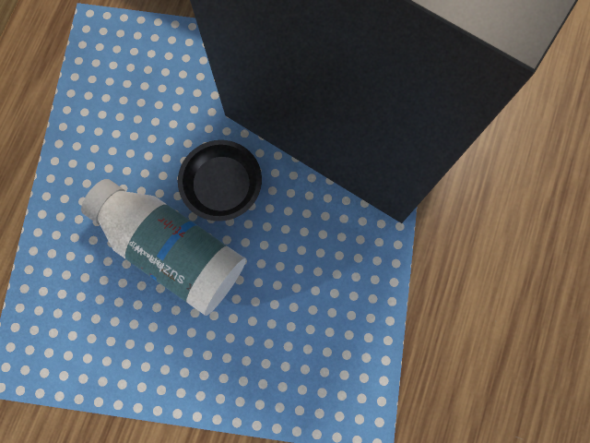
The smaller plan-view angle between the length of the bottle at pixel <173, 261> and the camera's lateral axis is 34°.
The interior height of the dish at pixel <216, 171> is 1 cm.
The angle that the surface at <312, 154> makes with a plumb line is 0°.
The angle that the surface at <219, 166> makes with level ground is 0°.
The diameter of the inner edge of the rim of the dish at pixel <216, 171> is 5 cm.
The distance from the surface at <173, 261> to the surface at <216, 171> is 9 cm.
